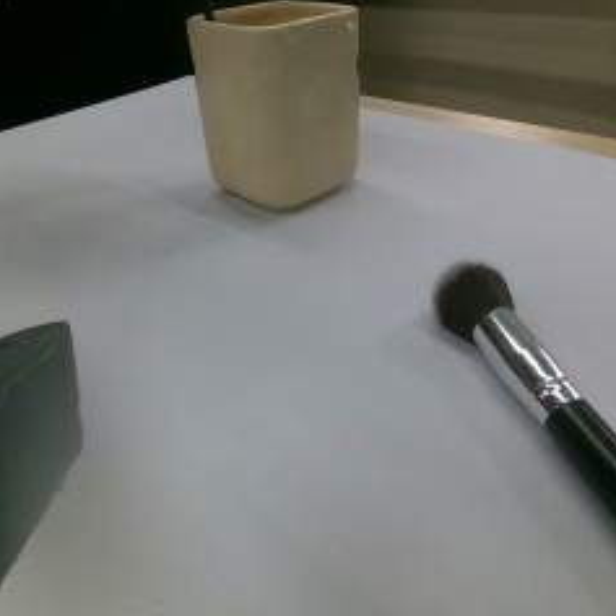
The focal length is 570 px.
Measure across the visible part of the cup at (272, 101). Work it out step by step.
Physical size: about 9.6 cm
Opposite edges: (198, 101), (357, 101)
Size in the image = 357 - 198 = 159 px
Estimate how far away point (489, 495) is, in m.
0.18
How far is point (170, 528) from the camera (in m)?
0.18
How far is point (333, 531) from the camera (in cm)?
17.2
